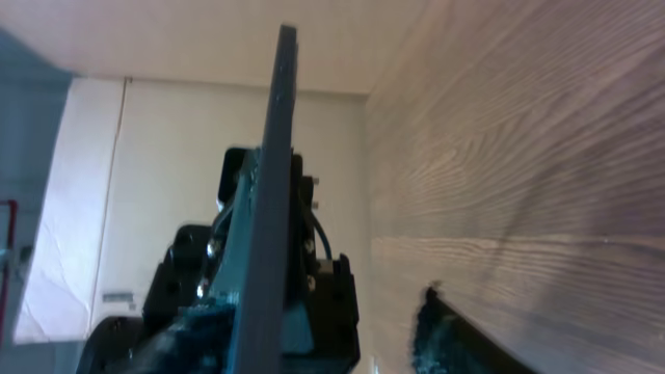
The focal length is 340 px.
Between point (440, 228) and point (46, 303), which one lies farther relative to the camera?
point (46, 303)

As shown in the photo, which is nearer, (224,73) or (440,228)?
(440,228)

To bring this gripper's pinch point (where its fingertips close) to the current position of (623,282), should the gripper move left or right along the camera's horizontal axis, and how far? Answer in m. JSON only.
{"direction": "right", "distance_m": 0.209}

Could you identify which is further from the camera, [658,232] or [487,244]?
[487,244]

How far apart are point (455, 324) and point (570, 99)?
28.9cm

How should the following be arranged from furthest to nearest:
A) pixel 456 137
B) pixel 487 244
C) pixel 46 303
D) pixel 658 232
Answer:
pixel 46 303, pixel 456 137, pixel 487 244, pixel 658 232

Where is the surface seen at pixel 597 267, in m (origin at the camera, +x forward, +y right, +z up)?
(0.255, 0.205, -0.063)

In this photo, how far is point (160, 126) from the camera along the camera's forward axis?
0.862 meters

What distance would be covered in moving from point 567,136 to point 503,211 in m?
0.108

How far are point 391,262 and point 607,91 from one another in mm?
547

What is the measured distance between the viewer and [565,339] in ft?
0.934

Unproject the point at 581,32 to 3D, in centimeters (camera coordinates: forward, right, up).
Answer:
(26.8, 20.2, 12.2)

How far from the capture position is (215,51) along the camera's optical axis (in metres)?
0.709

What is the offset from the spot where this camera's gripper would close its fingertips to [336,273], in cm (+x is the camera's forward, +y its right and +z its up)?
(8.4, 0.4, -1.2)

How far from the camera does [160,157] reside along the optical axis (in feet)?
2.793

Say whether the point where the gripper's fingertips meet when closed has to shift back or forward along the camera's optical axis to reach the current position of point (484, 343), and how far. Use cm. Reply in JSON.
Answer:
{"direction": "back", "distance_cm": 3.1}

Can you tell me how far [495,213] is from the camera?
0.378 m

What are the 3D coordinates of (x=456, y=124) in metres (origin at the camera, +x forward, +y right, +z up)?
(0.461, 0.174, 0.084)

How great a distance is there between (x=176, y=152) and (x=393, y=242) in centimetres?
58.6

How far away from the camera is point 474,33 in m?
0.414

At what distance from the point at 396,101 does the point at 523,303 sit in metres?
0.468

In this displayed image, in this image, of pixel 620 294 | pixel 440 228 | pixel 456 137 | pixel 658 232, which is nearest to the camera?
pixel 658 232

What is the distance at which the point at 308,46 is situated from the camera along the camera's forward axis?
68.4 cm

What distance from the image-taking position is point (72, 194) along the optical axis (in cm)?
77.9

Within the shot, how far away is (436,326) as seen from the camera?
0.081 metres

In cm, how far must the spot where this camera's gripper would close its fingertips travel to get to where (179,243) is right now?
10.8

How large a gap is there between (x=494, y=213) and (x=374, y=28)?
0.415m
